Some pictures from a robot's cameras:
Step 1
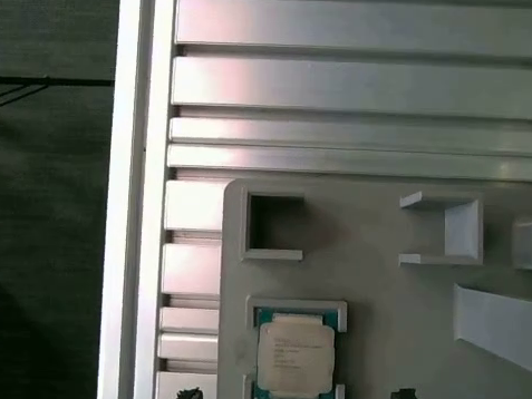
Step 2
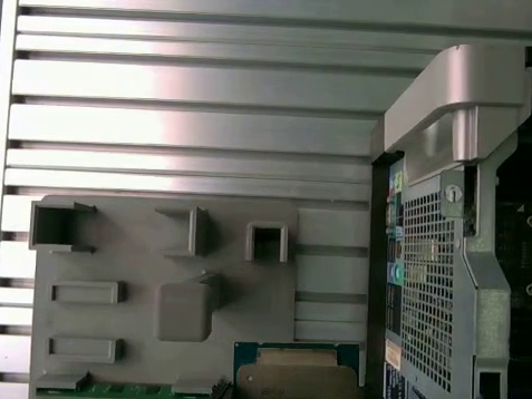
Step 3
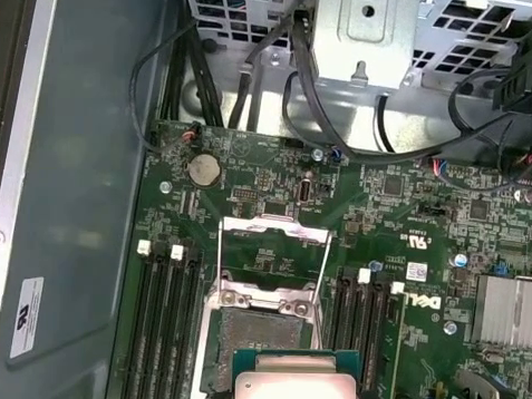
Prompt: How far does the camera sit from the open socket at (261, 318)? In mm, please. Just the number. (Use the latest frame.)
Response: 275

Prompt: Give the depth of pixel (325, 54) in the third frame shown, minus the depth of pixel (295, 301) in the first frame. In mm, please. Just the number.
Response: -38

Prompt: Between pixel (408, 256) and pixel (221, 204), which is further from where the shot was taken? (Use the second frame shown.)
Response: pixel (221, 204)

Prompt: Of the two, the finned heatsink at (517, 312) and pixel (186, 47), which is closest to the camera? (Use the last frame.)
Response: finned heatsink at (517, 312)

